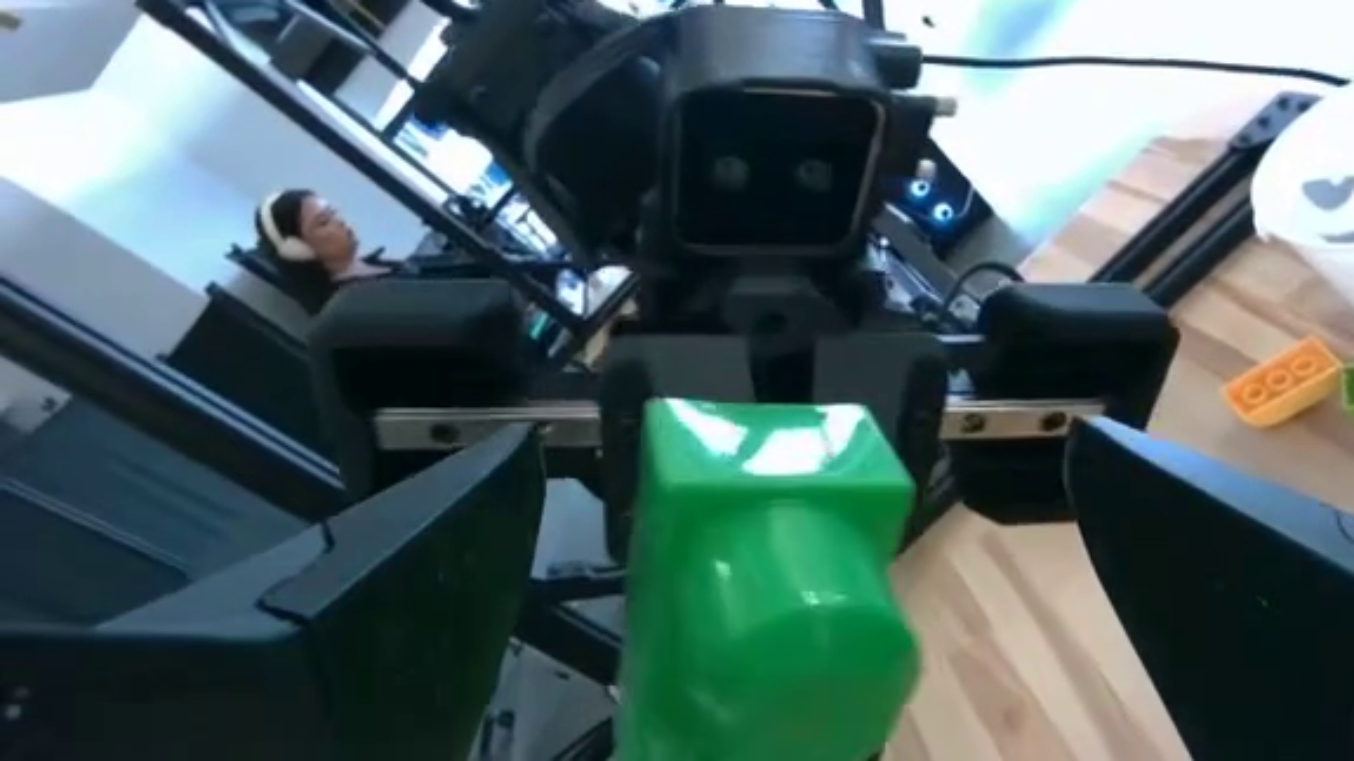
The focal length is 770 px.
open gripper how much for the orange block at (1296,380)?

3.6 cm.

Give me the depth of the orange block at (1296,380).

48.3 cm.

